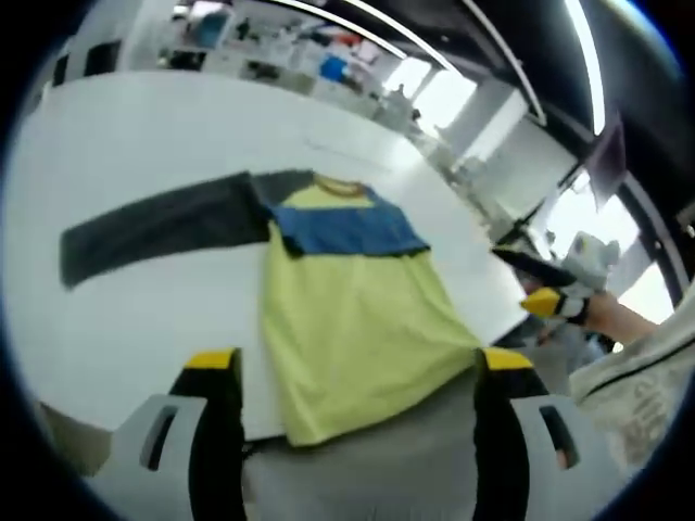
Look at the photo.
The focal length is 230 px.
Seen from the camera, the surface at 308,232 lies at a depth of 12.9 in.
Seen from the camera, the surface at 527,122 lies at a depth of 128.3 in.
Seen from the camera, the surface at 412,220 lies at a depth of 21.4 in.
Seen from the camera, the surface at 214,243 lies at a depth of 9.3 in.
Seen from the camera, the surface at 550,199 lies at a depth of 30.0 in.
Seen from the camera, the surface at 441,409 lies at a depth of 9.7 in.
